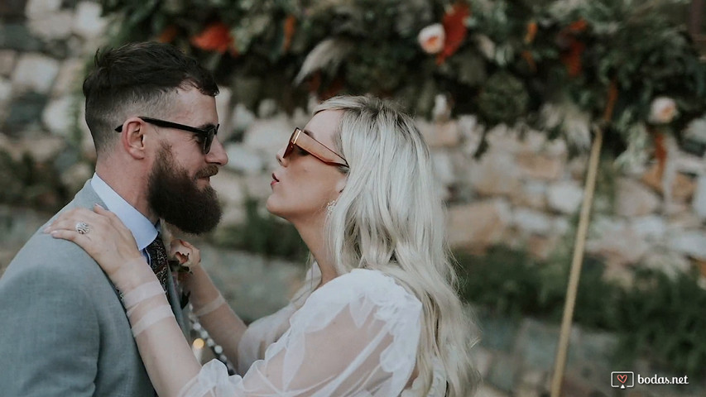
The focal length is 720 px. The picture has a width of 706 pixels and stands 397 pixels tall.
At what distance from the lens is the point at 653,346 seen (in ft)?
13.9

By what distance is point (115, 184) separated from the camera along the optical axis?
6.83 ft

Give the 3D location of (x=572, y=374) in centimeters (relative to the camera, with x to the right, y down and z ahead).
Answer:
(136, 109, 444)

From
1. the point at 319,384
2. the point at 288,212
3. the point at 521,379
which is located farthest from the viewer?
the point at 521,379

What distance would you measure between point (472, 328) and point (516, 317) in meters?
2.10

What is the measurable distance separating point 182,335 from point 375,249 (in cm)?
61

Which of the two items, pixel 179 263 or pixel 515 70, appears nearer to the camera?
pixel 179 263

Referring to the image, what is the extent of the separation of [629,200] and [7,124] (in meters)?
5.21

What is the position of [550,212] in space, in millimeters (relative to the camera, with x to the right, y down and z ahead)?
(1426, 98, 5180)

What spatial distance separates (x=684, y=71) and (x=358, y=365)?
2.76 metres

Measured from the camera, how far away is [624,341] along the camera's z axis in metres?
4.27

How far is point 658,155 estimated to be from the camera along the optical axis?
3.94m

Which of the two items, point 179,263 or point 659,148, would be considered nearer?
point 179,263

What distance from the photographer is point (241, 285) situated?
5273mm

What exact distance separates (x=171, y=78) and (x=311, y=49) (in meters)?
2.18

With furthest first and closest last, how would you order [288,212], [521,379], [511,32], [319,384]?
[521,379] → [511,32] → [288,212] → [319,384]

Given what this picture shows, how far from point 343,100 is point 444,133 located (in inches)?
123

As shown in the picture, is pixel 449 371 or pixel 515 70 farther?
pixel 515 70

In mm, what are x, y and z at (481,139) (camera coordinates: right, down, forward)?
(781, -360, 4375)

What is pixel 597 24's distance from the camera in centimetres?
380

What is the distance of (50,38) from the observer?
6.38 metres

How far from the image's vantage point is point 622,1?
3.89 m

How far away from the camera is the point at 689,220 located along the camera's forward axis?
4.76m
